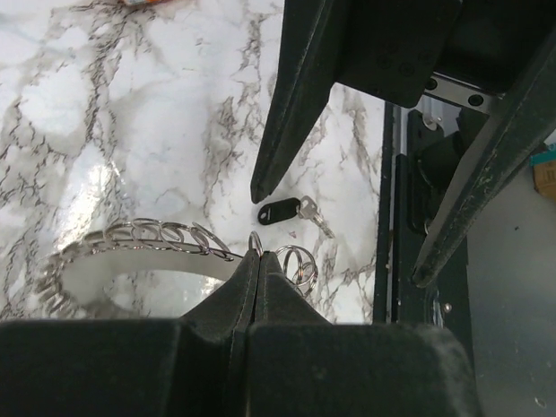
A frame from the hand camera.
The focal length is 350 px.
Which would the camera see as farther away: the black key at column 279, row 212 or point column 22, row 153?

the black key at column 279, row 212

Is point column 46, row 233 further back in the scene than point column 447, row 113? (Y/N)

N

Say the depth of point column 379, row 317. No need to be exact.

14 inches

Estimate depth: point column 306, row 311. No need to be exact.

3 inches

